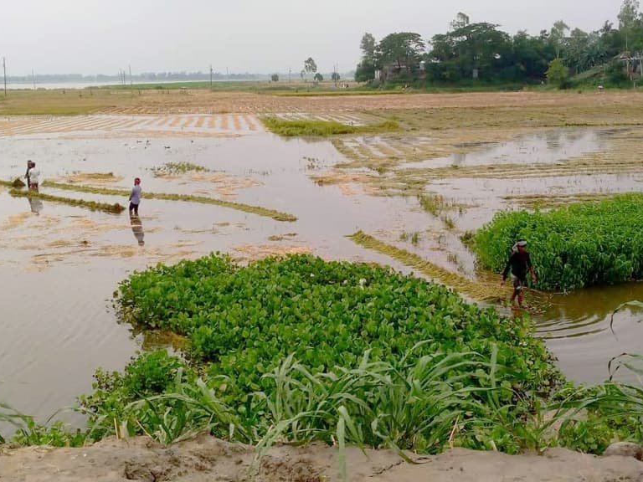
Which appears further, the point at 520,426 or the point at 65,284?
the point at 65,284

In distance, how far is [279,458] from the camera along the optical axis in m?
4.92

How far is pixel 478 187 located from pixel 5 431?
1717 cm

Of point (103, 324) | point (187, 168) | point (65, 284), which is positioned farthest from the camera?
point (187, 168)

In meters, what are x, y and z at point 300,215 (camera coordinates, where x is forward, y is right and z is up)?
(19.00, -0.57, 0.69)

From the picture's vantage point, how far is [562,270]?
12.4 metres

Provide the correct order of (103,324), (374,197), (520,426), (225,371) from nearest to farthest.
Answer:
(520,426) → (225,371) → (103,324) → (374,197)

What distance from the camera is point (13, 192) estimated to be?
22778 mm

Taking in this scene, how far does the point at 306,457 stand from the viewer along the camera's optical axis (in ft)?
16.2

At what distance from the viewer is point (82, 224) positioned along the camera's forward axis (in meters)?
18.4

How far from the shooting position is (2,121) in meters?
50.9

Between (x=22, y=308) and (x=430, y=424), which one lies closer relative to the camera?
(x=430, y=424)

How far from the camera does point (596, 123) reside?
136 feet

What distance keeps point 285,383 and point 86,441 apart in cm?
175

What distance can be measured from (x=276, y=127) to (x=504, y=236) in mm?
30520

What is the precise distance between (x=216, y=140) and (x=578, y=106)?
30.0m

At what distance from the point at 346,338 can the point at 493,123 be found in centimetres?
3606

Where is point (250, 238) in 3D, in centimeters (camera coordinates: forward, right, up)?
(1662, -167, 5)

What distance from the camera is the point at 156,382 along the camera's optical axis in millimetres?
8223

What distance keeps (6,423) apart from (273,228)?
10.0 m

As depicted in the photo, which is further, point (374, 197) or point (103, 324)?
point (374, 197)

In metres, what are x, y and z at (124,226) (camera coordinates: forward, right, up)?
(18.17, -5.08, 0.38)

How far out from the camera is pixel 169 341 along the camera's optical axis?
10600mm
